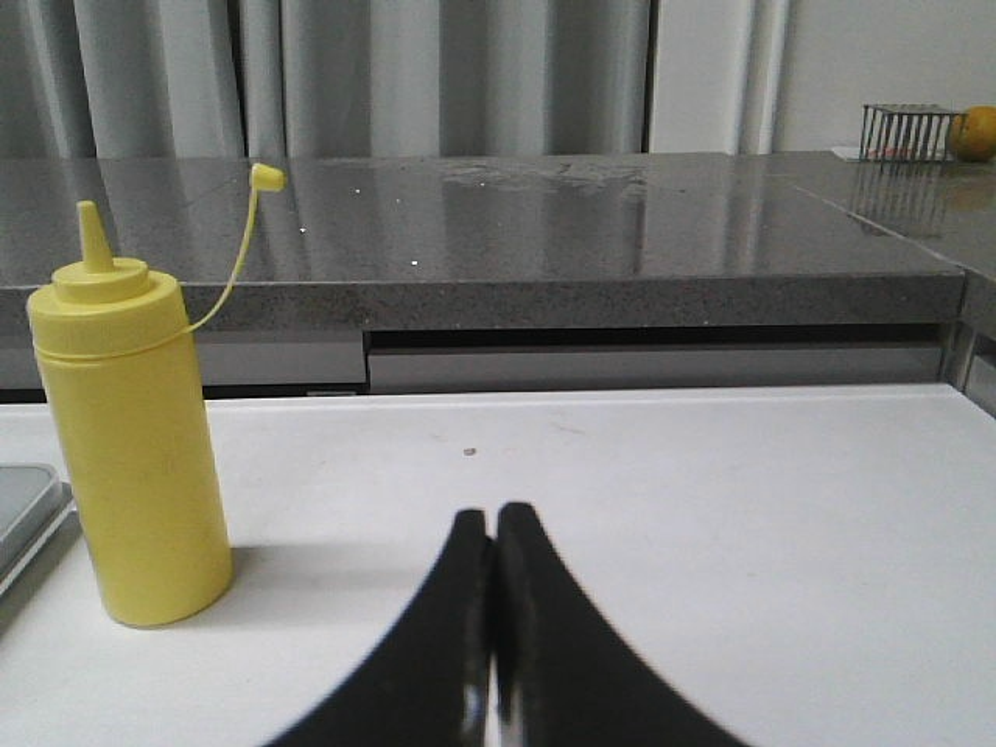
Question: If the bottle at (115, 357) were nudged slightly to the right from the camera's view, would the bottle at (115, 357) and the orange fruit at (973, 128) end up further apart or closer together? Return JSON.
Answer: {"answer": "closer together"}

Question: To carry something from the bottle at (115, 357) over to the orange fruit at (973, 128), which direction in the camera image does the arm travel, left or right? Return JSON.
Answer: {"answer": "right"}

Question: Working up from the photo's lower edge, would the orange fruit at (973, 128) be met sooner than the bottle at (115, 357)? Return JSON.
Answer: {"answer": "no"}

